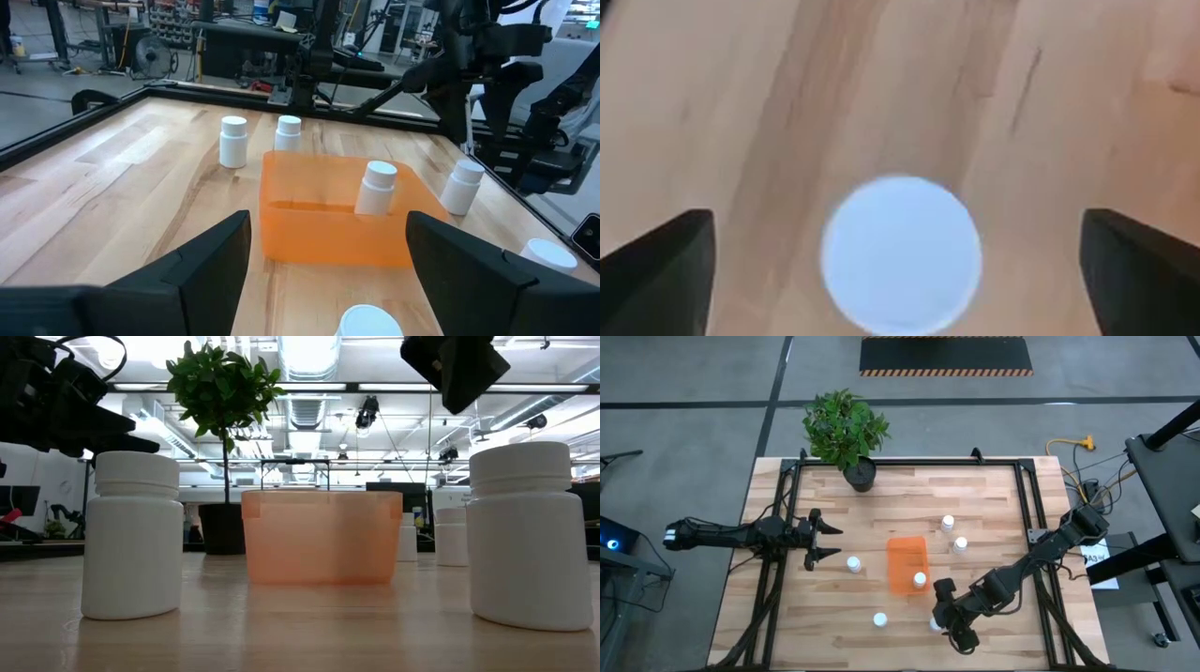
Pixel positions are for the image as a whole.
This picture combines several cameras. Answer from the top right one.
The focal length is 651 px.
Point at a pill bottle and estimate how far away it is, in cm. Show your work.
Position in the image: (898, 257)
Endpoints: (821, 257), (982, 257)
Size in pixels = 982 - 821 = 161 px
True size ≈ 3.6 cm
Distance from the camera = focal length * true size / size in pixels = 651 * 3.6 / 161 = 14.6 cm
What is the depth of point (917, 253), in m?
0.143
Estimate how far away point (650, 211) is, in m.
0.221
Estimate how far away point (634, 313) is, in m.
0.075
